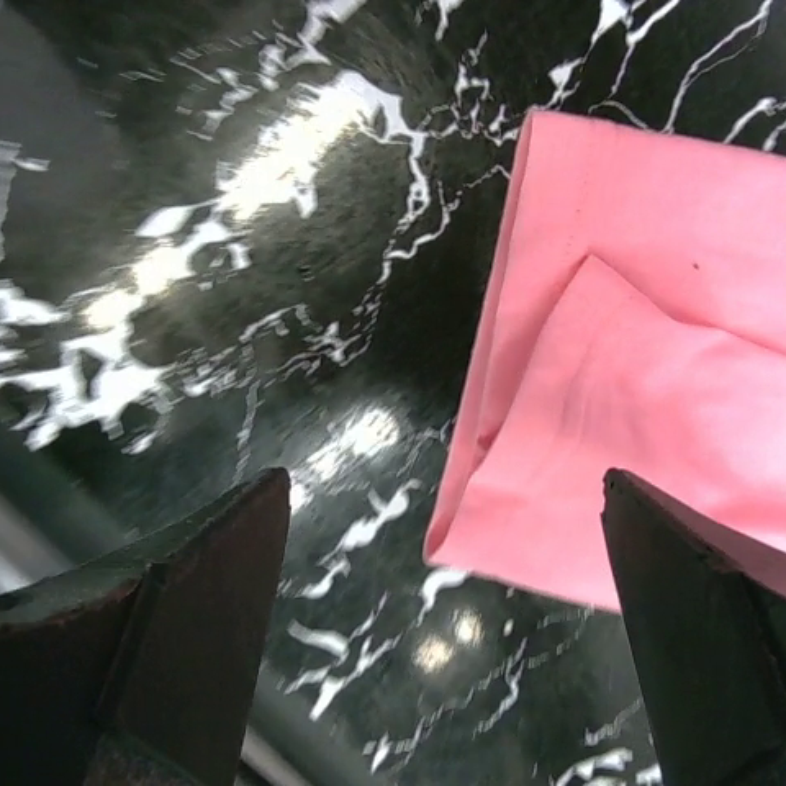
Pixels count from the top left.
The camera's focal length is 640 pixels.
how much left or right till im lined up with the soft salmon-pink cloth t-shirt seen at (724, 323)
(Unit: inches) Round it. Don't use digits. three inches right
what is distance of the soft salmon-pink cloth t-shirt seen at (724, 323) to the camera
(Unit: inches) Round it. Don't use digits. eight inches
